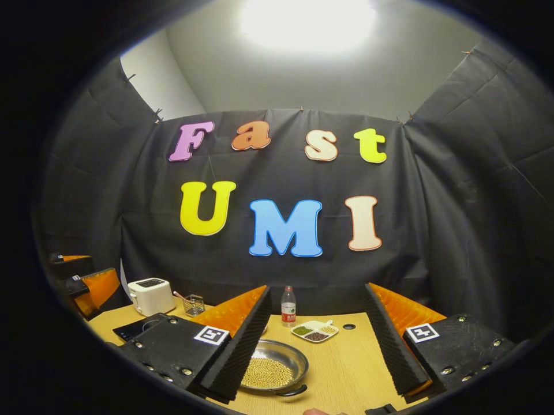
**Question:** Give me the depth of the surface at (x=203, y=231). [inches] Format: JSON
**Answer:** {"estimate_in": 35.6}

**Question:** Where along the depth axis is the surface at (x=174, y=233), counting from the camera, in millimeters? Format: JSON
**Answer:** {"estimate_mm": 923}

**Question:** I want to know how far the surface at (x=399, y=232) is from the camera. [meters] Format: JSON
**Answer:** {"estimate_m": 0.751}

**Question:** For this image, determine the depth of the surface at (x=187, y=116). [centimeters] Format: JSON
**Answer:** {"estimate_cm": 113.0}

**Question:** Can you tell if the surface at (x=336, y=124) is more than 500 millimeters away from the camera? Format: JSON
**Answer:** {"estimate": true}

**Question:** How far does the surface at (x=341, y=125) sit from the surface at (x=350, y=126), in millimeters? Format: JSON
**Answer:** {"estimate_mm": 58}

